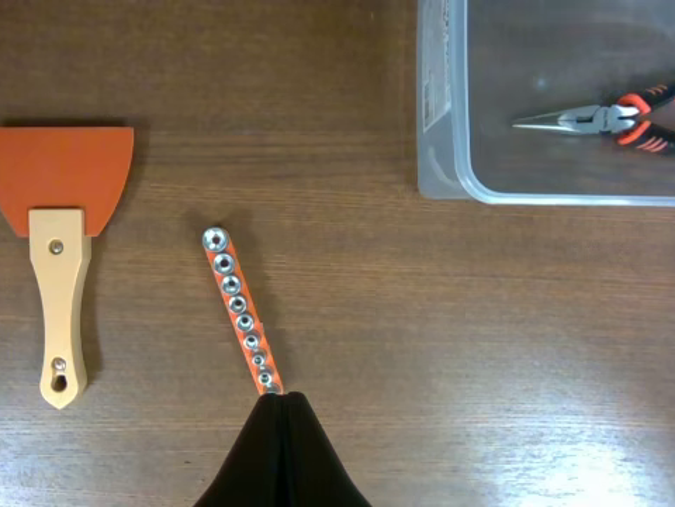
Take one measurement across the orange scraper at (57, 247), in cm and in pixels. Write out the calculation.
Physical size ≈ 18.0 cm
Endpoints: (57, 128), (57, 407)
Size in pixels = 407 − 128 = 279 px
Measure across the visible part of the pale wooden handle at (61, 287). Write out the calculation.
Physical size ≈ 12.5 cm
Endpoints: (58, 210), (67, 404)
Size in pixels = √((67 − 58)² + (404 − 210)²) = 194 px
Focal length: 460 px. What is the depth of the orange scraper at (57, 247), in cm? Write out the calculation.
Distance from the camera = focal length × physical size / size in pixels = 460 × 18.0 / 279 = 29.7 cm
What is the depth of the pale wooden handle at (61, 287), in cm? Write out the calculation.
Distance from the camera = focal length × physical size / size in pixels = 460 × 12.5 / 194 = 29.6 cm
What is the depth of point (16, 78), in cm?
30.5
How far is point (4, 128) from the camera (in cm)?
29.2
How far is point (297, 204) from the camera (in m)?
0.312
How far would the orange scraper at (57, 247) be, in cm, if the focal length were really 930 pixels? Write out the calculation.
Distance from the camera = focal length × physical size / size in pixels = 930 × 18.0 / 279 = 60.0 cm
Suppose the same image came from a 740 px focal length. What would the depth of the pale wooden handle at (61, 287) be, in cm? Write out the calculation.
Distance from the camera = focal length × physical size / size in pixels = 740 × 12.5 / 194 = 47.7 cm
